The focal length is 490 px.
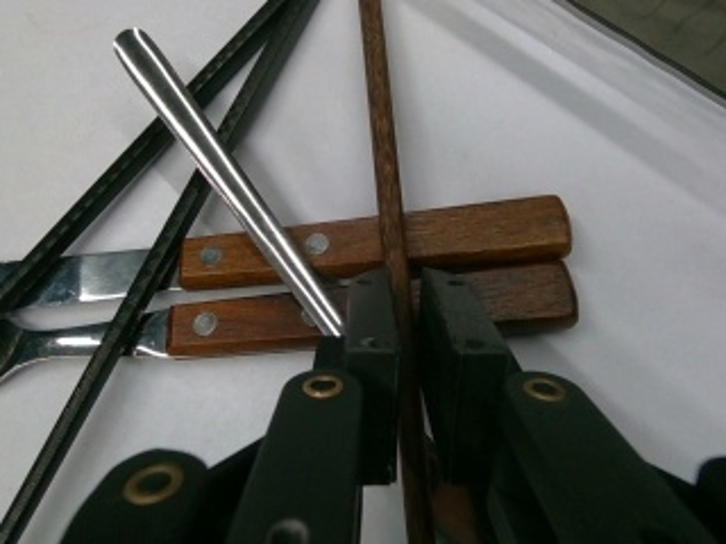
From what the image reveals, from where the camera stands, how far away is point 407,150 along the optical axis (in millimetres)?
142

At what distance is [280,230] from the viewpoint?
4.87 inches

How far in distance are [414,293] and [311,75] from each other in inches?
3.28

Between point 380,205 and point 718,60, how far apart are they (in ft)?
0.335

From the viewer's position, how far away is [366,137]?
14.4cm

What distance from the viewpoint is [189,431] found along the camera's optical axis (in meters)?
0.118

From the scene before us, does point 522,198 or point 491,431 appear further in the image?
point 522,198

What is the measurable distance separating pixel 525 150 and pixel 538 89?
2.2cm

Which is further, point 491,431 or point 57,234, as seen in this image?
point 57,234

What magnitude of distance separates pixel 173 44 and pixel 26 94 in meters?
0.052

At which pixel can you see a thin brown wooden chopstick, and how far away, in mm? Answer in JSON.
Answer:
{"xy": [382, 137], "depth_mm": 132}

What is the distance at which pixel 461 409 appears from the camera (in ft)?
0.240

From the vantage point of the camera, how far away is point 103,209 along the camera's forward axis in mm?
142

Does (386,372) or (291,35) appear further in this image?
(291,35)

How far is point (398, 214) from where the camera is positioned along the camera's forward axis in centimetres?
12.3

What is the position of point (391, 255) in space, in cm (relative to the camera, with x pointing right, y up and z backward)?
(0.7, 0.4, -11.5)

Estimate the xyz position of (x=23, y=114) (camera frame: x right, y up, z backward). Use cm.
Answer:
(-11.1, 5.2, -15.8)

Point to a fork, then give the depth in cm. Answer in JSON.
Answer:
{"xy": [250, 325], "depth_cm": 11.8}

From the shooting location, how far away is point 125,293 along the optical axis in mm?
128

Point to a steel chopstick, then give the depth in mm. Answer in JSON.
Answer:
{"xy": [216, 171], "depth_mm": 110}

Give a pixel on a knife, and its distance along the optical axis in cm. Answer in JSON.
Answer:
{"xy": [443, 232], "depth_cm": 12.2}
